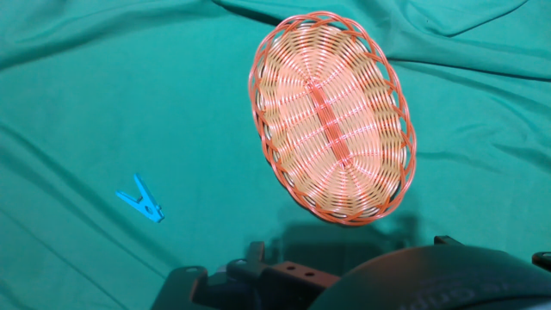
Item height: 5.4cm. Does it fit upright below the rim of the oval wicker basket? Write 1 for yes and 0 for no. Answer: 0
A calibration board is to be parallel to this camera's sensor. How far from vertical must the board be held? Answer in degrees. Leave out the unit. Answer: 89
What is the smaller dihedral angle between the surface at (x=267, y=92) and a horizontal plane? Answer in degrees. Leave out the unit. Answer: 41
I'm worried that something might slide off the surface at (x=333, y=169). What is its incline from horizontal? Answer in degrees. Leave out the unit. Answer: 8
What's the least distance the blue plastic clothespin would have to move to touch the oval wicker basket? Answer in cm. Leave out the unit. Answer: 12.9
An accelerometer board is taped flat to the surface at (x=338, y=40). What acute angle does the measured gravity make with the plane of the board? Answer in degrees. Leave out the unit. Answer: 51
